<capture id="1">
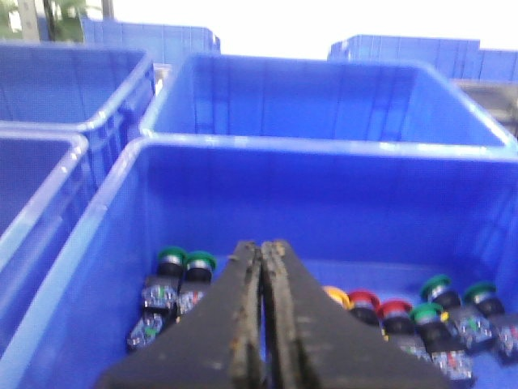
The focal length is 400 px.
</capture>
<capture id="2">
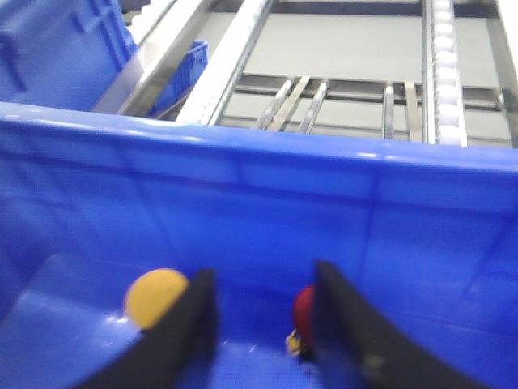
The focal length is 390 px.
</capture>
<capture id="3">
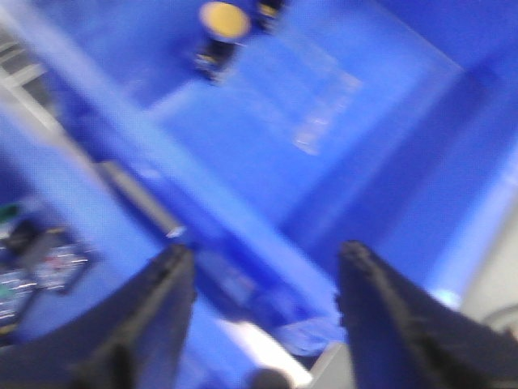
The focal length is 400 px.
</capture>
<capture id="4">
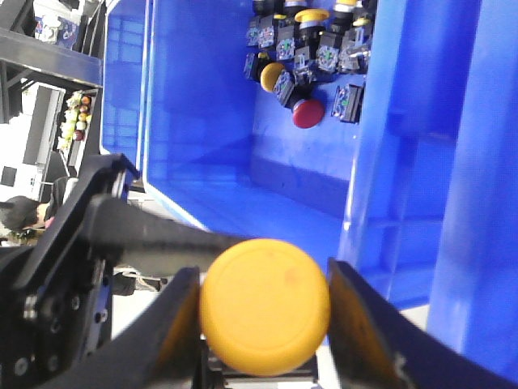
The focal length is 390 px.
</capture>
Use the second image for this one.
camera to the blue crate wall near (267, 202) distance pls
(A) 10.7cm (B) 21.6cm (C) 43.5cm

B

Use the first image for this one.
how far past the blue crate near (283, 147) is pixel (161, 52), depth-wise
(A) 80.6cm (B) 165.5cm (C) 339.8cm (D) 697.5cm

A

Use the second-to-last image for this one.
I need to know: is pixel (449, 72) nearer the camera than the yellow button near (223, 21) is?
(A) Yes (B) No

B

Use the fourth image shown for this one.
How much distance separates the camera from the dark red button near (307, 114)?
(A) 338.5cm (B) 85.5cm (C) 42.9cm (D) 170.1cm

C

